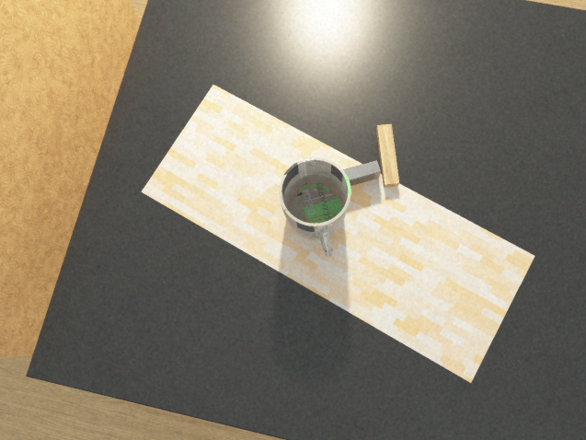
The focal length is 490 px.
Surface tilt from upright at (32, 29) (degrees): 0°
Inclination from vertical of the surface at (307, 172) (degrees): 1°
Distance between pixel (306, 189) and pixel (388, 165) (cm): 13 cm
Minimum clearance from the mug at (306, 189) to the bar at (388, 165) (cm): 7 cm
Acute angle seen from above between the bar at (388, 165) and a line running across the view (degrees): 85°
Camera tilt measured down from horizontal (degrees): 75°
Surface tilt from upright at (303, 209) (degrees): 90°
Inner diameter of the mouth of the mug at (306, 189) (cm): 8 cm
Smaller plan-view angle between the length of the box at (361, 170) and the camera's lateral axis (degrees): 16°
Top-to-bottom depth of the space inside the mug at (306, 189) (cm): 10 cm
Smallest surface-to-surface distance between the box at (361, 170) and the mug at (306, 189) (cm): 1 cm
